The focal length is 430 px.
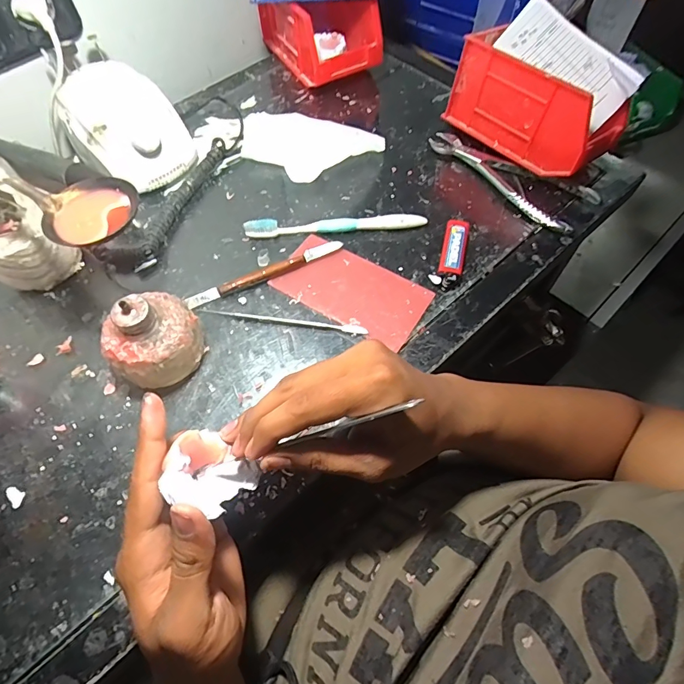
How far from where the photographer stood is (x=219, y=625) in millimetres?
227

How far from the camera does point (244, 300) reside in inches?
16.09

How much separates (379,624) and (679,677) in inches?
6.38

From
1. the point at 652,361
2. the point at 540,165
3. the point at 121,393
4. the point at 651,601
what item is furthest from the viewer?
the point at 652,361

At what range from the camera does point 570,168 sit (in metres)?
0.43

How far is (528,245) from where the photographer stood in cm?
43.8

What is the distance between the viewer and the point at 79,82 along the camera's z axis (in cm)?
45.4

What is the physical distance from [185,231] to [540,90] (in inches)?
15.08

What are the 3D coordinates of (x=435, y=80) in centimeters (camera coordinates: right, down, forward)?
(12.6, -35.1, 57.4)

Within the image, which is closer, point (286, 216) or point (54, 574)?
point (54, 574)

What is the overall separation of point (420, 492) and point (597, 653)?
0.16 meters

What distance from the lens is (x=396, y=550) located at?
0.31m

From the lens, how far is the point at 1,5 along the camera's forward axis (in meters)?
0.41

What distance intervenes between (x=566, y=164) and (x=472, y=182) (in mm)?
94

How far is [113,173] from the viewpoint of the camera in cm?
45.1

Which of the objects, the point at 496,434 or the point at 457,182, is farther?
the point at 457,182

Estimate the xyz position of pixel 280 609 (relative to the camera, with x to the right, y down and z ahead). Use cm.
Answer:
(-4.9, 21.5, 34.4)

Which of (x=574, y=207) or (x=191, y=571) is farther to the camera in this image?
(x=574, y=207)

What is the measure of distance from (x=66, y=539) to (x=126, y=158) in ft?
1.19

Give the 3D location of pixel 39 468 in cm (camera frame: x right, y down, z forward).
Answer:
(-23.7, 9.9, 33.6)

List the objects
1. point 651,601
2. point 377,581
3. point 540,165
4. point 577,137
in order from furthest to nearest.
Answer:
point 540,165 → point 577,137 → point 377,581 → point 651,601

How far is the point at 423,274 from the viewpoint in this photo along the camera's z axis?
0.42m

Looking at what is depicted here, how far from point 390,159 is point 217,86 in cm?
27.1
